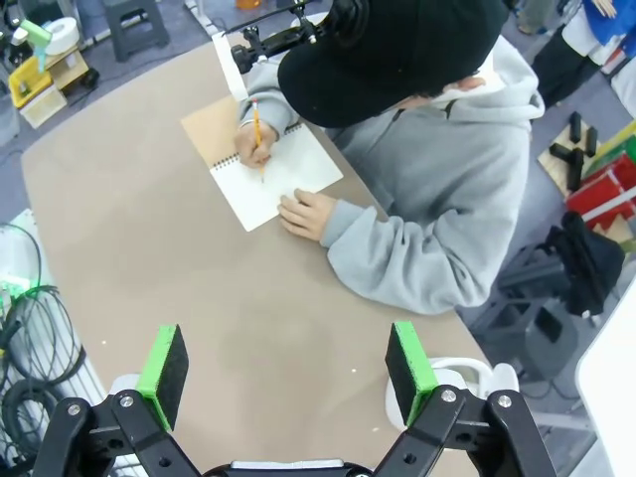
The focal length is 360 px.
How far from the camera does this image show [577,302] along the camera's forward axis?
1.18 metres

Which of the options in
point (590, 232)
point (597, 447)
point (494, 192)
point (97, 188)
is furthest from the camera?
point (597, 447)

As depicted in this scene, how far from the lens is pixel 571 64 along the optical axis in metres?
1.20

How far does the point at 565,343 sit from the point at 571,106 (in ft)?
6.57

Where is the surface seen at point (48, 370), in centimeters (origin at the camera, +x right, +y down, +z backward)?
(-60.8, 28.0, -61.4)

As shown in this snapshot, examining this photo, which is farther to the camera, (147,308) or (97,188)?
(97,188)

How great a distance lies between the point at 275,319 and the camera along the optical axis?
1.911ft

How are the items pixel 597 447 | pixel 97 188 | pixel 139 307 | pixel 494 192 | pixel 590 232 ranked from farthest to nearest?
pixel 597 447
pixel 590 232
pixel 97 188
pixel 139 307
pixel 494 192

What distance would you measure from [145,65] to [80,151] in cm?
148.2

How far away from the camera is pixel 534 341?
3.738ft

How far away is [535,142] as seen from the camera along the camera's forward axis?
1972 mm

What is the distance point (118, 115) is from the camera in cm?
65.4

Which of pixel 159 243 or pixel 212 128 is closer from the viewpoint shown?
pixel 159 243

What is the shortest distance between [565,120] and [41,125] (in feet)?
11.29

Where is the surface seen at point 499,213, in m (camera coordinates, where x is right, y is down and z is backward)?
(0.275, -0.050, -0.503)

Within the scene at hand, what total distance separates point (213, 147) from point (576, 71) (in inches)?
64.84

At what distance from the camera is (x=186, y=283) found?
580 mm

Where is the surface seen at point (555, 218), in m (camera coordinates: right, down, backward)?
(1.401, -0.164, -1.820)

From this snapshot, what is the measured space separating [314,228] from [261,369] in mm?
246

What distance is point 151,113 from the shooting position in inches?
26.12

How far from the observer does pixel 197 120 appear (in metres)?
0.67

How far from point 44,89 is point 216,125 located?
5.390 feet

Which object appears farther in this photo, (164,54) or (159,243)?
(164,54)
